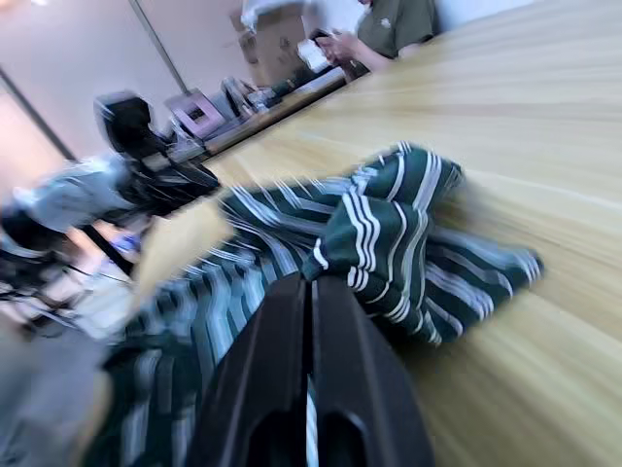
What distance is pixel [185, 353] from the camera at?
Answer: 20.6 centimeters
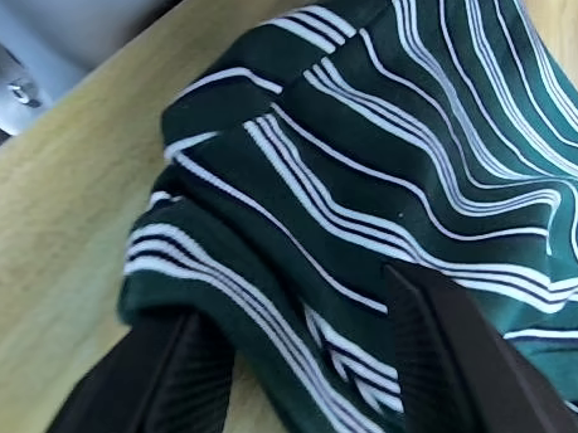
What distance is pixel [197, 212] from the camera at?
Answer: 9.1 centimeters
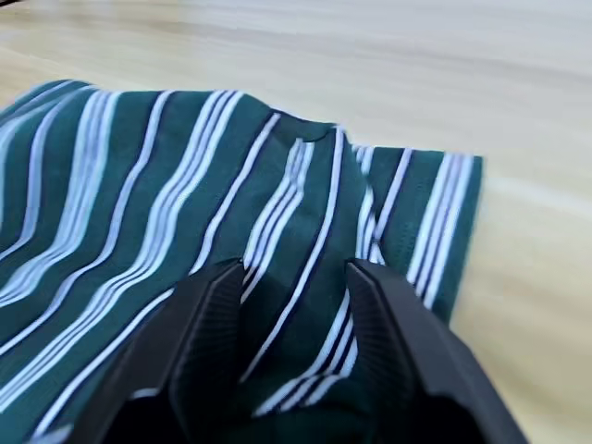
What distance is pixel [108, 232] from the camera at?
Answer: 12.0 centimeters
